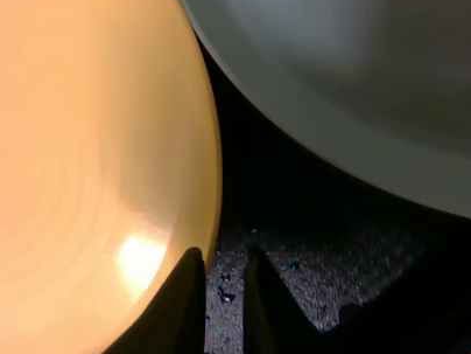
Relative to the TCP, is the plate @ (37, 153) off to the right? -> no
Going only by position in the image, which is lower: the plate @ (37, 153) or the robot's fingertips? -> the robot's fingertips
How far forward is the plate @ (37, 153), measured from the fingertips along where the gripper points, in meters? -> approx. 0.037 m
